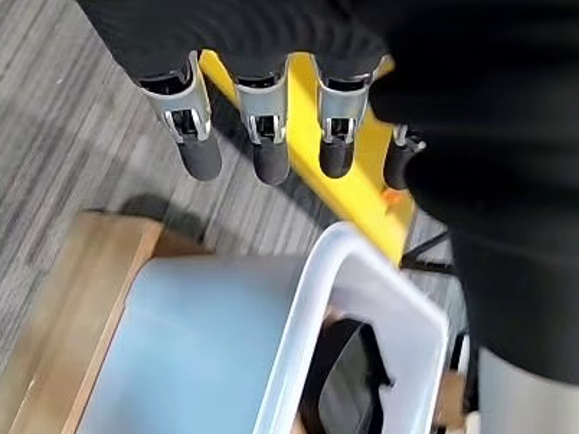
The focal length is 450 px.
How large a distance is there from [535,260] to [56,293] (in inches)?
24.70

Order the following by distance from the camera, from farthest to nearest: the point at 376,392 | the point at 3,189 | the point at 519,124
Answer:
the point at 3,189 > the point at 376,392 > the point at 519,124

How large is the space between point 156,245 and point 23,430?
25.6 centimetres

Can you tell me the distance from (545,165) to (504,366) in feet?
0.105

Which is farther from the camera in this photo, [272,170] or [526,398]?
[272,170]

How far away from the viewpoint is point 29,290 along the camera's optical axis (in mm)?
600

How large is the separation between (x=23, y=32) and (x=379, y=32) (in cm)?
66.6

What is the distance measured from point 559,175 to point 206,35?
69 millimetres

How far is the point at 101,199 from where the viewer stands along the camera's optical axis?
66.3cm

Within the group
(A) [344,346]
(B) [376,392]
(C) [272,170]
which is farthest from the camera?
(B) [376,392]

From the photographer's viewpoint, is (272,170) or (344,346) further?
(344,346)

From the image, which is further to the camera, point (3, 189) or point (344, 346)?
point (3, 189)

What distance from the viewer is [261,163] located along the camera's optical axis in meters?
0.194

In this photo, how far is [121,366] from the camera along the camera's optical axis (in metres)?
0.452

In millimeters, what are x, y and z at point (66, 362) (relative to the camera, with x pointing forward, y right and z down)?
(499, -252, 165)

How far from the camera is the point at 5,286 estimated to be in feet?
1.920

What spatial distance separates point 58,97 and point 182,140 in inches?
21.79

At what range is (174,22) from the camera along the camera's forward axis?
88 millimetres

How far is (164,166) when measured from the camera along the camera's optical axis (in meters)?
0.735

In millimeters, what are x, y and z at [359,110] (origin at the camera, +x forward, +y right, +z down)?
(158, 24, -36)

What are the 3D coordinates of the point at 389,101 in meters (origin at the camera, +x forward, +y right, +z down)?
(0.066, 0.014, -0.016)

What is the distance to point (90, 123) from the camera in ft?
2.145

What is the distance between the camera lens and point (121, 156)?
2.248 feet
